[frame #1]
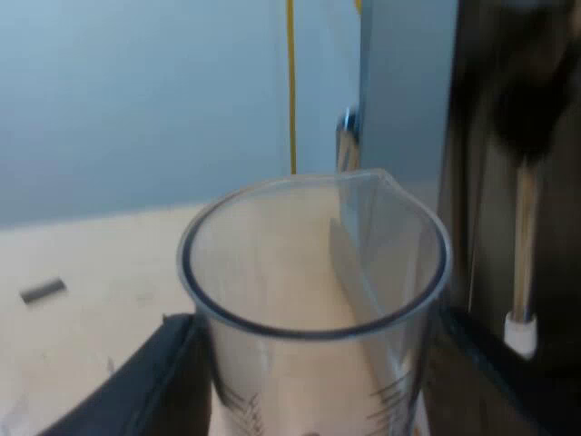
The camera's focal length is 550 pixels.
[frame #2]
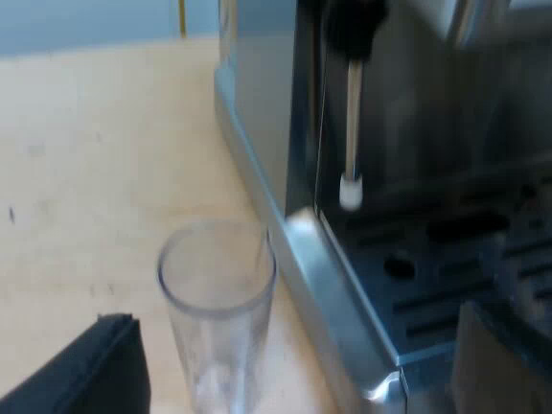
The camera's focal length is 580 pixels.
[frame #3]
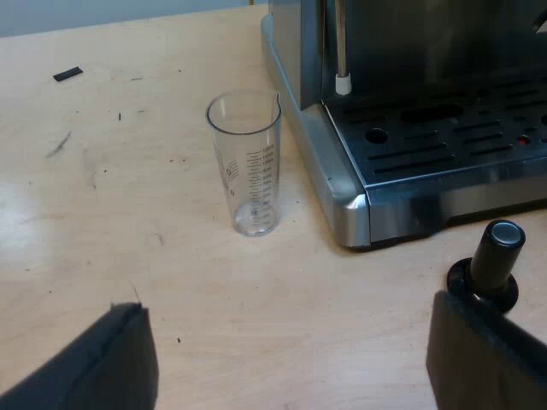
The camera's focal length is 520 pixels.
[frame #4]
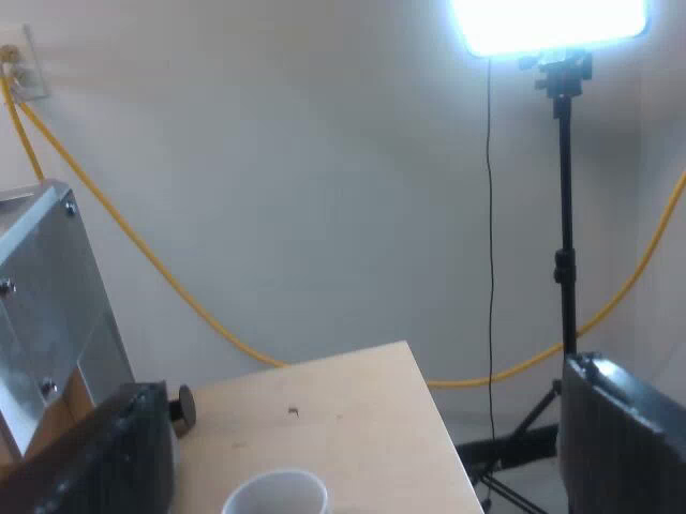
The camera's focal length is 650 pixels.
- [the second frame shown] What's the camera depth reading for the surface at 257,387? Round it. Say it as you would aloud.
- Thirty-one centimetres.
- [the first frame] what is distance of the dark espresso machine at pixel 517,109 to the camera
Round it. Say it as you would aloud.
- Nineteen centimetres.
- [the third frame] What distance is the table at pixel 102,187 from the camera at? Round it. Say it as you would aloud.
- Forty-seven centimetres.
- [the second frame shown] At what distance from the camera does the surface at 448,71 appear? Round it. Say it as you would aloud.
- Thirty-two centimetres.
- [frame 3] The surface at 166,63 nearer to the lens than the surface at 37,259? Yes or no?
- No.
